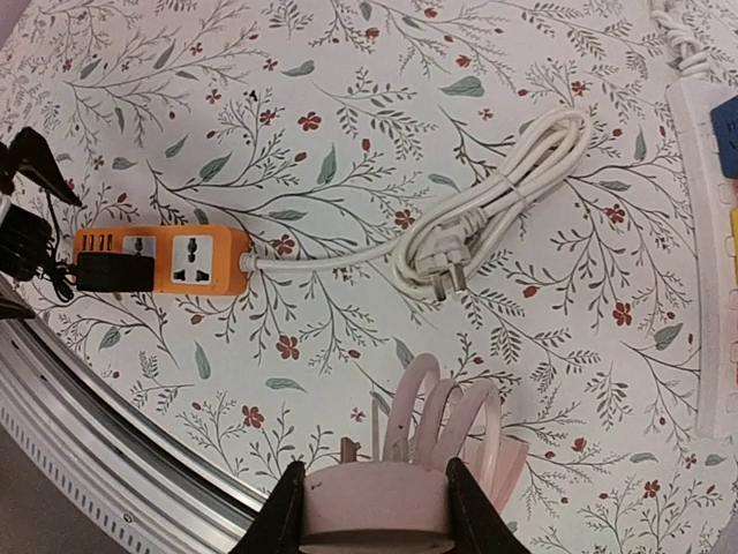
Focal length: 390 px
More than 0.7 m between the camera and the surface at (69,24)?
No
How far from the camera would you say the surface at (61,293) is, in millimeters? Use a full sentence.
The z-distance from the camera to the surface at (61,293) is 264 mm.
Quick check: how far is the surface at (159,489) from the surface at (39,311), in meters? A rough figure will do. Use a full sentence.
A straight line from the surface at (159,489) to the surface at (39,311) would be 0.22 m long.
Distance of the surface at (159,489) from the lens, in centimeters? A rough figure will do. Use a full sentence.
The z-distance from the camera to the surface at (159,489) is 28 cm.
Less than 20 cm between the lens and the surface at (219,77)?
No
